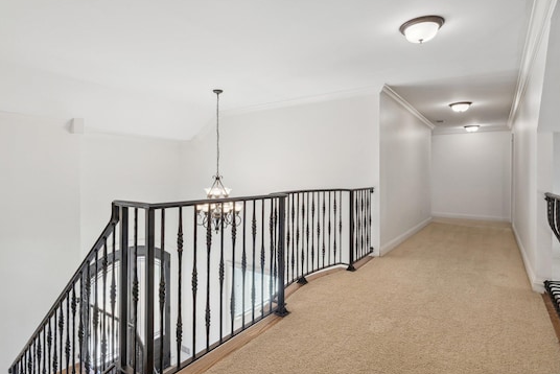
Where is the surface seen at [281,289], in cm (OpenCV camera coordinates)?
(1, 79, 255)

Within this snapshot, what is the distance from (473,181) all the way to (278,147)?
554 centimetres

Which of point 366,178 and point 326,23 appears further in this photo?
point 366,178

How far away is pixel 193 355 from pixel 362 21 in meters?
2.65

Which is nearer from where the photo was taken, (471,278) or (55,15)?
(55,15)

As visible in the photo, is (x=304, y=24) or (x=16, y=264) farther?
(x=16, y=264)

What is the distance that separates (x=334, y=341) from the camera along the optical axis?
2179mm

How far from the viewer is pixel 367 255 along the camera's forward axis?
4451mm

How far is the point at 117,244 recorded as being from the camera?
232 inches

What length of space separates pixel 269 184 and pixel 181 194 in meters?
2.41

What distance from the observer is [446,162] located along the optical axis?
8524 mm

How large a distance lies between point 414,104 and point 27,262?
6395 millimetres

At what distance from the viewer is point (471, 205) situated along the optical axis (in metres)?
8.23

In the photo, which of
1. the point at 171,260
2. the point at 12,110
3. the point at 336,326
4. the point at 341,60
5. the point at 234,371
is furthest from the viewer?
the point at 171,260

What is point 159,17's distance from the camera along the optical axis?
2460mm

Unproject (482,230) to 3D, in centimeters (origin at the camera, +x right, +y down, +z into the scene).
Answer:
(387, 82, 648)

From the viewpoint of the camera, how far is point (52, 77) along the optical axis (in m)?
3.86

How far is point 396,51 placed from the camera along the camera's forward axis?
3231 millimetres

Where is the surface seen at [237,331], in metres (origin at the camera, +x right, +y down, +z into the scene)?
(-0.29, 0.98, 2.25)

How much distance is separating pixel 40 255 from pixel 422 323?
194 inches

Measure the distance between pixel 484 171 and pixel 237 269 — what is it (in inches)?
249

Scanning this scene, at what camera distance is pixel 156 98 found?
517 centimetres

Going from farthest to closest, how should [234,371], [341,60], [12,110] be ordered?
[12,110], [341,60], [234,371]
